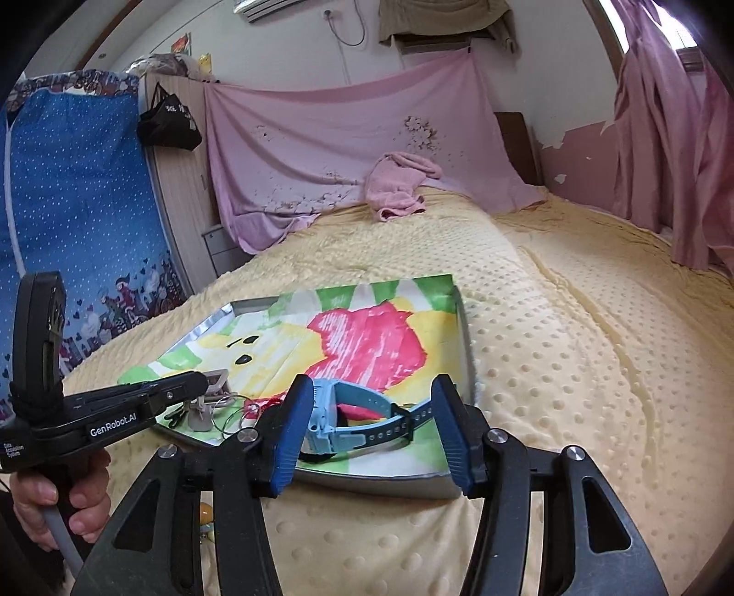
Prompt: Estimate the true distance between the bedspread at column 573, row 344 and the point at column 497, row 322.
Response: approx. 8.9 cm

